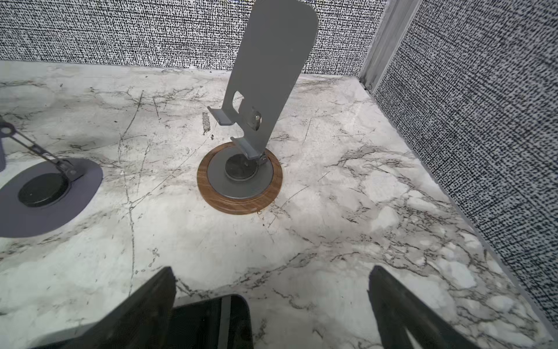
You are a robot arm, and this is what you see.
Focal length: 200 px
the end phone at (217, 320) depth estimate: 131 millimeters
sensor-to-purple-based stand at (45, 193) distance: 177 millimeters
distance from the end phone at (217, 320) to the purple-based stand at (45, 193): 191 millimeters
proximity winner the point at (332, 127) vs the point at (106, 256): The point at (106, 256)
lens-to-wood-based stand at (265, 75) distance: 144 millimeters
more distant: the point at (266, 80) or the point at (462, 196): The point at (462, 196)
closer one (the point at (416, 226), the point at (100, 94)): The point at (416, 226)
